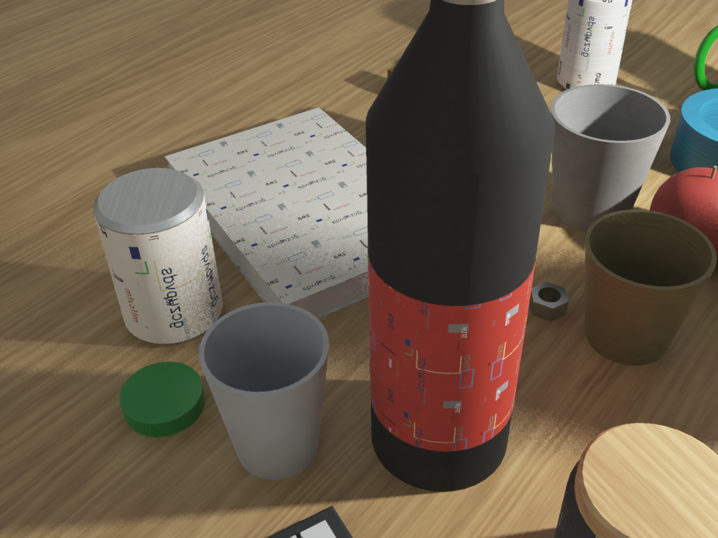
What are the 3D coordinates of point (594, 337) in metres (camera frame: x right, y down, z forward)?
(0.166, 0.048, 0.586)

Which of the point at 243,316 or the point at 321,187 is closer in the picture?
the point at 243,316

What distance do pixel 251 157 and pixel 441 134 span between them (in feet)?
1.36

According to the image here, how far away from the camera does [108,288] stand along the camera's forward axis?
0.66m

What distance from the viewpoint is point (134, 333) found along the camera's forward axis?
1.988 feet

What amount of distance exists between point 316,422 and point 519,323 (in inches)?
5.57

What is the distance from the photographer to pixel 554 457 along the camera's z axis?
526 millimetres

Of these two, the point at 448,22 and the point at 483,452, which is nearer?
the point at 448,22

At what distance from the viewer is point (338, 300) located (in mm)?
628

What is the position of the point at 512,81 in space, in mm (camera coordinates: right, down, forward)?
(65, -80, 355)

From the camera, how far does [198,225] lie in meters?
0.56

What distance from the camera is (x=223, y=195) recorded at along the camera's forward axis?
703 mm

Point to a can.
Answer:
[160, 254]

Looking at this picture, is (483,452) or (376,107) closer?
(376,107)

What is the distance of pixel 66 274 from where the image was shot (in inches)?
26.42

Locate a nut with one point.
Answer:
(551, 295)

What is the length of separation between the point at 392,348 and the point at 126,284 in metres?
0.22

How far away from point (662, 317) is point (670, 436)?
0.14 metres

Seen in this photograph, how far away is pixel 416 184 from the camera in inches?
14.46
